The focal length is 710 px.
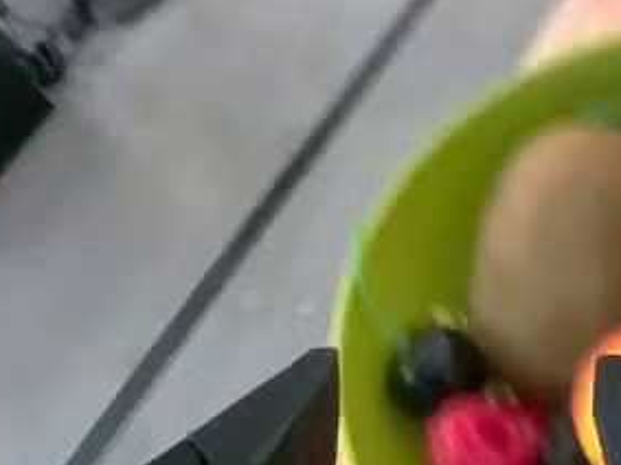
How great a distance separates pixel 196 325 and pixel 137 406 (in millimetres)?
231

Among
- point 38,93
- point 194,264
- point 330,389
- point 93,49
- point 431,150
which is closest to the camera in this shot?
point 330,389

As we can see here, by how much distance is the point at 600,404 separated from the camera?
0.322 ft

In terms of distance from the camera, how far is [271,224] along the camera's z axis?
182.8cm

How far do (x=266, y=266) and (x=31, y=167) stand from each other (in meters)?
1.129

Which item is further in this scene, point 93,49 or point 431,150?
point 93,49

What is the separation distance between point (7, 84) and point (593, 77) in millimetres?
2539

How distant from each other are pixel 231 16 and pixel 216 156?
61.1 cm

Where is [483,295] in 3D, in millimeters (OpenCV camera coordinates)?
(41, 15, 164)

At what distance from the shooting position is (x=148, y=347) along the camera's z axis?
1.805 m

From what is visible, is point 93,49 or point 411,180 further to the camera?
point 93,49

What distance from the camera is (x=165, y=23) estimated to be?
260.3 centimetres

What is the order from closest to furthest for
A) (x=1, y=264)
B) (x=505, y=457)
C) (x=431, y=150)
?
(x=505, y=457)
(x=431, y=150)
(x=1, y=264)

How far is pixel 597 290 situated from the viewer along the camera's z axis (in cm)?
14.6

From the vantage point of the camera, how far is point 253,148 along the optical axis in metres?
2.018

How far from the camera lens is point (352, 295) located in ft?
0.577

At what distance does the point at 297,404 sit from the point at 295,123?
1935 mm

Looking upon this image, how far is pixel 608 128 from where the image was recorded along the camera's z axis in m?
0.166

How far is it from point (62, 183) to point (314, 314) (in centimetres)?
114.0

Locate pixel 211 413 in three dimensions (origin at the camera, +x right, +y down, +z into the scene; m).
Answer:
(-0.213, 0.403, 1.605)

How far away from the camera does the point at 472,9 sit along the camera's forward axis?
189.6 centimetres

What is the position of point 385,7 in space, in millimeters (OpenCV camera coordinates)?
(223, -653, 2078)

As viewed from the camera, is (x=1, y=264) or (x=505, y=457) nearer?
(x=505, y=457)
